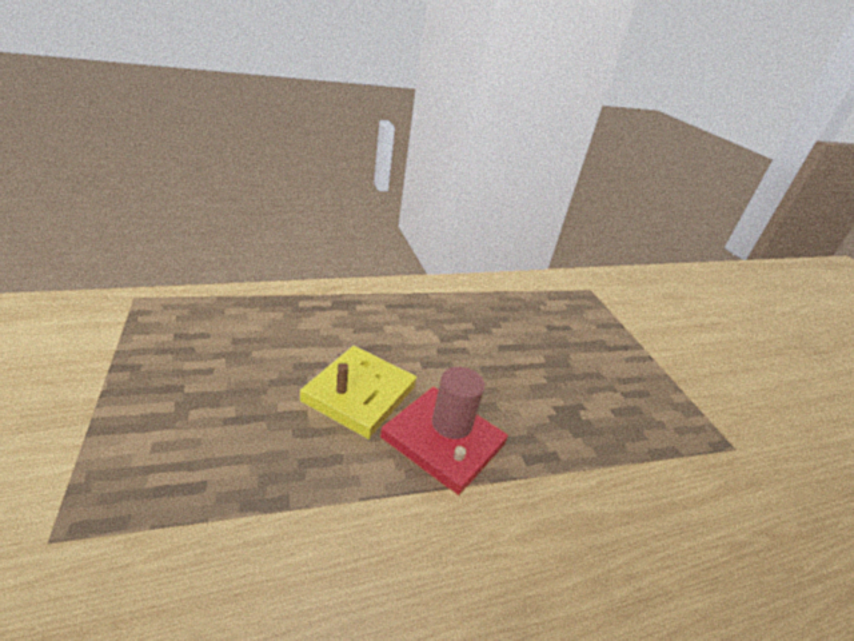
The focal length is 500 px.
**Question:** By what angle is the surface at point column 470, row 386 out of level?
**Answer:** around 0°

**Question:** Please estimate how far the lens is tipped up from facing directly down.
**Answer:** around 55°

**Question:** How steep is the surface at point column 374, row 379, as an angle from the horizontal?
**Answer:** around 3°

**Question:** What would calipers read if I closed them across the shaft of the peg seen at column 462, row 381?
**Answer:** around 4.0 centimetres

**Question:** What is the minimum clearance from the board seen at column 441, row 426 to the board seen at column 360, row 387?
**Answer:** around 0.8 centimetres

